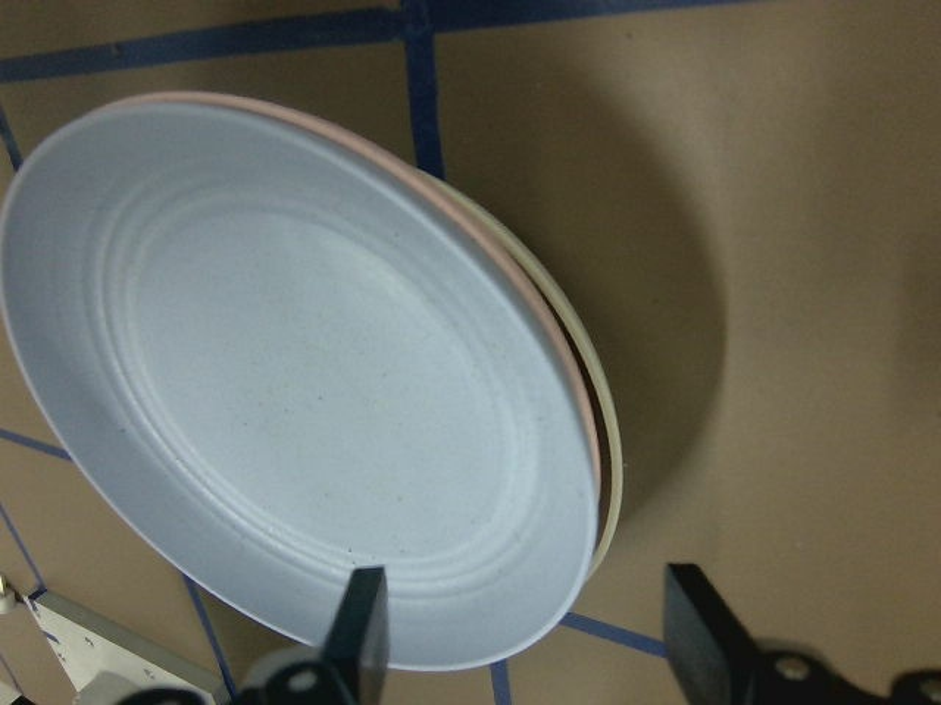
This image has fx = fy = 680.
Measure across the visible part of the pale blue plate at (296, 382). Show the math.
Actual size ≈ 21.6 cm
Opposite edges: (17, 174), (593, 571)
Apparent size = √((593 - 17)² + (571 - 174)²) = 700 px
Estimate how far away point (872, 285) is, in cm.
17.7
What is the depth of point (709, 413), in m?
0.216
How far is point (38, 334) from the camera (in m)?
0.266
